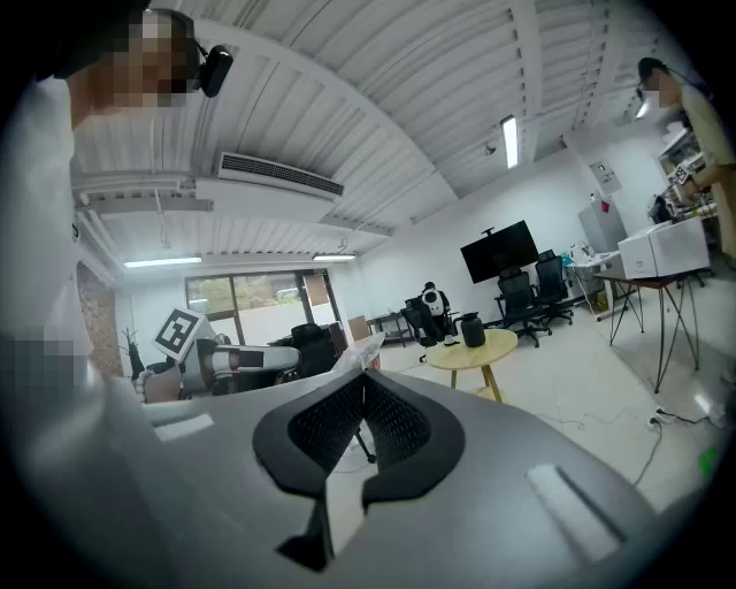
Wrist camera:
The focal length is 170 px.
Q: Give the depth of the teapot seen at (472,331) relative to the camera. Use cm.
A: Around 94.5 centimetres.
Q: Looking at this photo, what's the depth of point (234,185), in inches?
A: The depth is 50.5 inches.
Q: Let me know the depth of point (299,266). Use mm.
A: Close to 4546 millimetres.
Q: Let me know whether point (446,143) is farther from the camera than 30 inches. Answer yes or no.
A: yes
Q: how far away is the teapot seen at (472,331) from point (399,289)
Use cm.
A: approx 358.5 centimetres
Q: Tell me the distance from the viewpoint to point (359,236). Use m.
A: Point (359,236) sits about 4.258 metres away.
